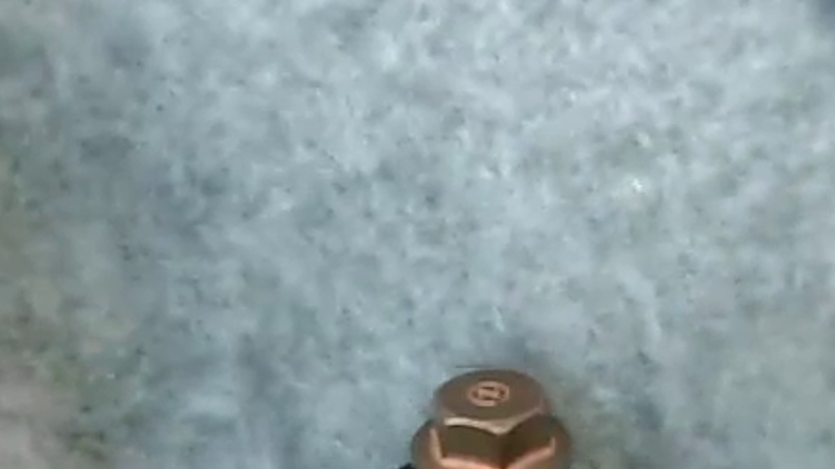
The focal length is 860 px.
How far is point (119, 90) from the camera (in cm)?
10.5
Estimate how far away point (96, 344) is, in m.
0.119
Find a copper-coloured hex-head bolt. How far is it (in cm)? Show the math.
Location: (492, 443)
Endpoints: (418, 434), (567, 434)
Size in the image = 567 - 418 = 149 px
Real size: about 1.9 cm
Distance = focal length * real size / size in the image = 860 * 1.9 / 149 = 11.0 cm
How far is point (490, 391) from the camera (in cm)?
10.8
